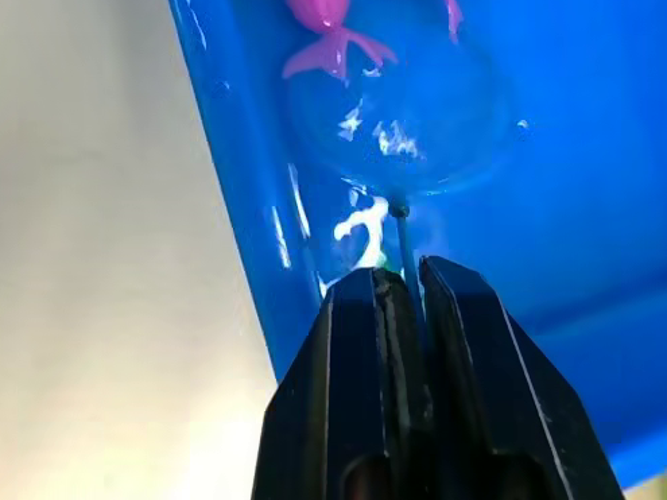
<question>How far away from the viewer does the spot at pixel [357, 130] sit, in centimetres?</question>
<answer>Estimated at 16 centimetres.</answer>
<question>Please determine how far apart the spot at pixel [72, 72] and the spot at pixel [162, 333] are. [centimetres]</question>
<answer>They're about 9 centimetres apart.</answer>
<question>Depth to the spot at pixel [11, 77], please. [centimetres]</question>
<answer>Roughly 16 centimetres from the viewpoint.</answer>
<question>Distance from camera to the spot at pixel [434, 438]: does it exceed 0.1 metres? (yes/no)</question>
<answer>No</answer>
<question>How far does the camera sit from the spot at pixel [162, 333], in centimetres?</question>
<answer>About 18 centimetres from the camera.</answer>
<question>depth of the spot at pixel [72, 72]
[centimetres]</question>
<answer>About 17 centimetres from the camera.</answer>
